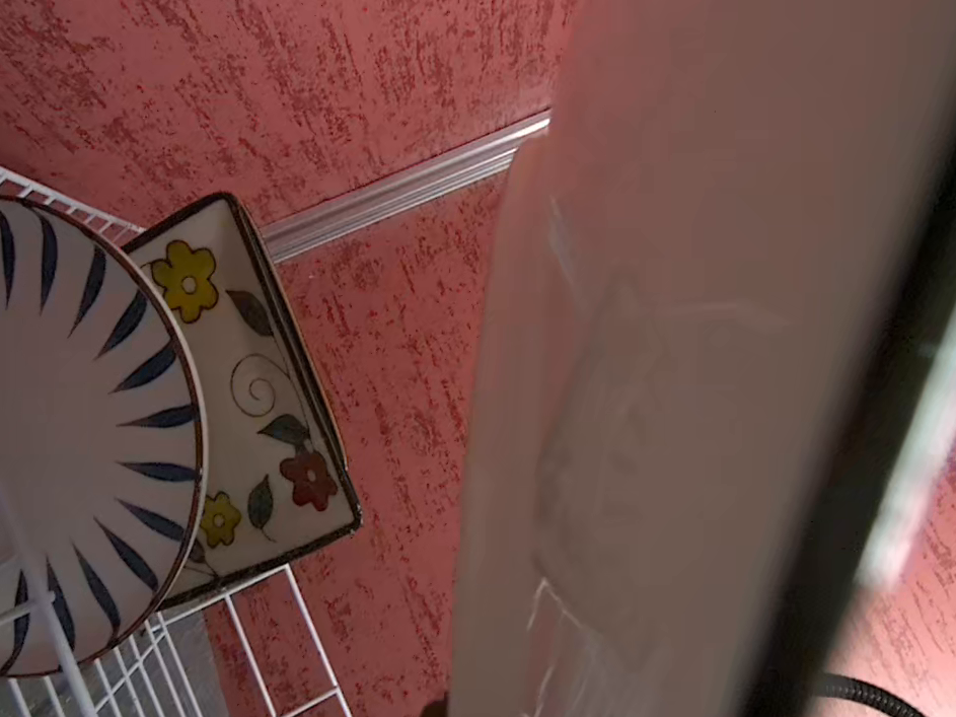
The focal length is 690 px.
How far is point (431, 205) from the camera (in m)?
0.87
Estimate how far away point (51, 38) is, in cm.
49.3
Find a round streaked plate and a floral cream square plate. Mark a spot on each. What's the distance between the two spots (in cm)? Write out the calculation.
Round streaked plate: at (79, 376), depth ≈ 30.6 cm
Floral cream square plate: at (282, 503), depth ≈ 43.4 cm
Difference in the image plane ≈ 9.5 cm
Depth difference = 43.4 − 30.6 = 12.8 cm
Total distance = √(difference in the image plane² + depth difference²) = √(9.5² + 12.8²) = 15.9 cm
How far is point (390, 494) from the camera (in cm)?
77.5
